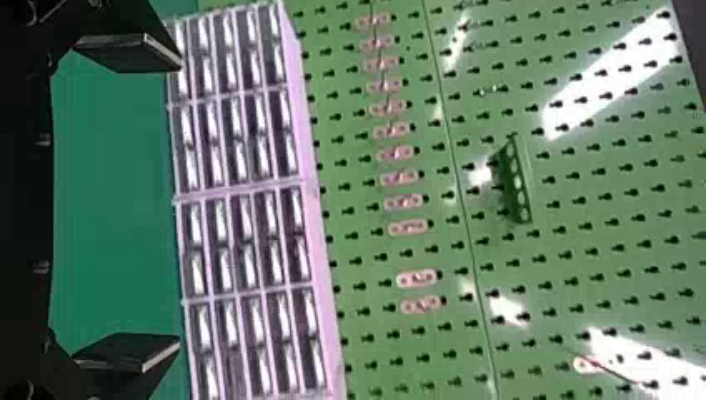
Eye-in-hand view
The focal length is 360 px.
Is pixel [525, 107] out past 50 cm from the camera? (Y/N)
Answer:
Y
Estimate how far from the lens pixel [232, 110] is. Round it. Answer in a sentence.
Answer:
Pixel [232, 110] appears at a camera distance of 62 cm.
Which one is more in the foreground, pixel [70, 260] or pixel [317, 127]? Answer in a sentence.
Answer:
Of the two, pixel [70, 260] and pixel [317, 127], the one nearest the camera is pixel [70, 260].
